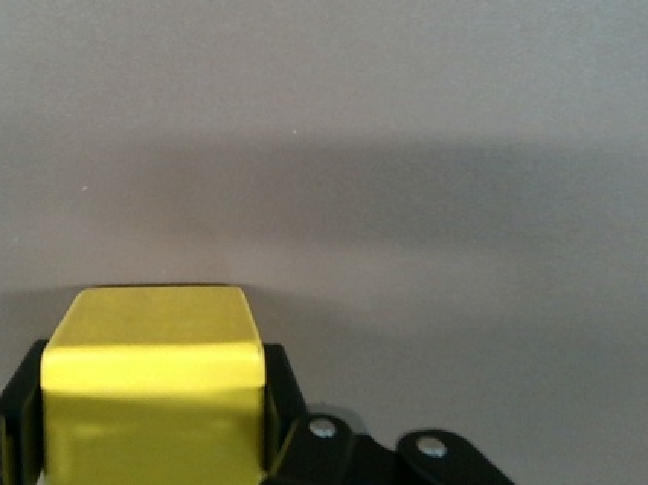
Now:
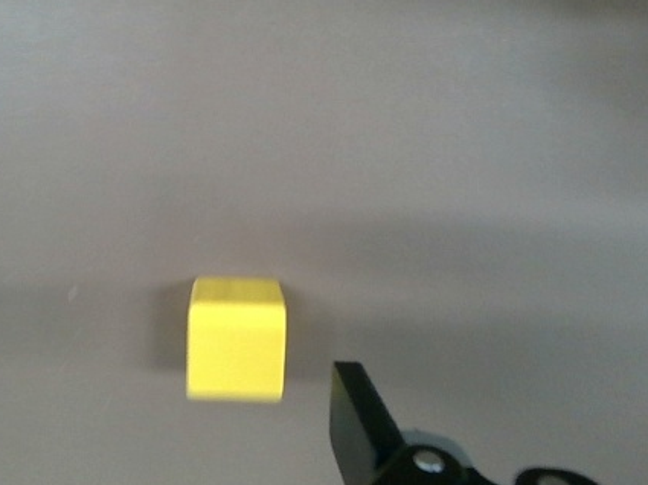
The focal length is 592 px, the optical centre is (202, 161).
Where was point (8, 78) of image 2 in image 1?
out of view
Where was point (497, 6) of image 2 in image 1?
out of view
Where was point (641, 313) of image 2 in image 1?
out of view
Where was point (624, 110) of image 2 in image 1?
out of view
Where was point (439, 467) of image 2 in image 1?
on the gripper
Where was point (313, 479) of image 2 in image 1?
out of view
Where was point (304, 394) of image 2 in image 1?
hidden
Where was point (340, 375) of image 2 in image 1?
on the gripper
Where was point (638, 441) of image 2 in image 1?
out of view
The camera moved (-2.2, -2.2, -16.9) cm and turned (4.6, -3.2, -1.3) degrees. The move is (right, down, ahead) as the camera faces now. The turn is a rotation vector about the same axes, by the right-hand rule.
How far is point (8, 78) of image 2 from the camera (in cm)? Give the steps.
In image 1: out of view, so can't triangulate
Estimated depth ≈ 34.0 cm
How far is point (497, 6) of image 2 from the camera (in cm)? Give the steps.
In image 1: out of view, so can't triangulate
Estimated depth ≈ 32.4 cm
